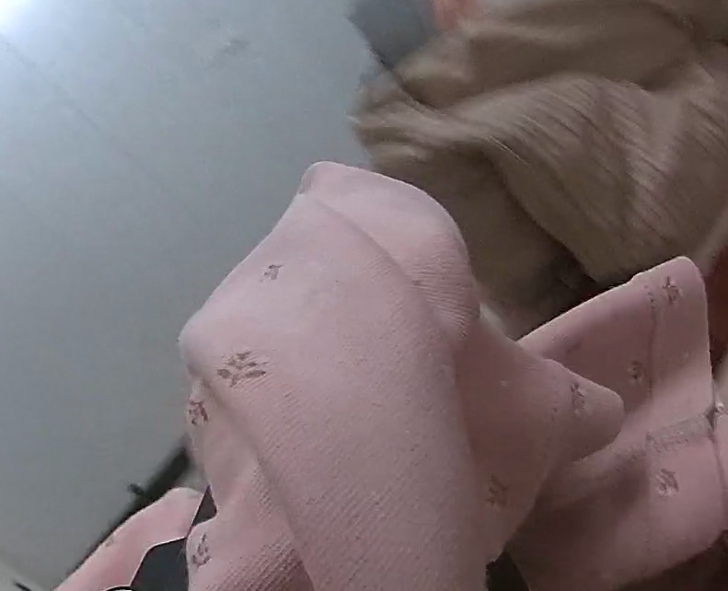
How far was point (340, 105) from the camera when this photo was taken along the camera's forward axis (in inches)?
85.49

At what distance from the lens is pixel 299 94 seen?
2.11m

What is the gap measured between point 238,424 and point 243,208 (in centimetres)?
209.9

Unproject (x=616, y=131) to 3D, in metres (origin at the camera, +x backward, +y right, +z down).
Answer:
(-0.446, 0.220, -0.147)

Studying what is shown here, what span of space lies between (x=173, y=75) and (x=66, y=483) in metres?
1.68

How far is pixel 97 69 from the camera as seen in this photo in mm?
1823

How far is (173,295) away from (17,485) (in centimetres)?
104.2

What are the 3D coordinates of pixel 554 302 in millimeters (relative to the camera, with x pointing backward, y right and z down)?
(-529, 185, 4)

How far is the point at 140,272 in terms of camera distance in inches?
78.56

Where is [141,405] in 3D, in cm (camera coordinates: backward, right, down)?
(-206.3, -86.9, 42.1)

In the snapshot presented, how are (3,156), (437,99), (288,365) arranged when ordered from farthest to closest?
(3,156), (437,99), (288,365)

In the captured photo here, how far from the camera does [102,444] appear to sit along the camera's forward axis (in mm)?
2025

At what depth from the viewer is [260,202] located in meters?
2.12

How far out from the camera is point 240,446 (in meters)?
0.07

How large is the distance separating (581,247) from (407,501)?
42.5 centimetres

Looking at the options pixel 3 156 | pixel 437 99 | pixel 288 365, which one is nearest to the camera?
pixel 288 365

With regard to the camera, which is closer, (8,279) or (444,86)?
(444,86)

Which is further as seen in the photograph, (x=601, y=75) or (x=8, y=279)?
(x=8, y=279)

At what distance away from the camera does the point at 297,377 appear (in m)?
0.07

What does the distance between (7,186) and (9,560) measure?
1.59m

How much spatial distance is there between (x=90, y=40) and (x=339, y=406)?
7.296ft

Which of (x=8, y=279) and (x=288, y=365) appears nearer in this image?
(x=288, y=365)

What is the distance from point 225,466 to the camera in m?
0.07
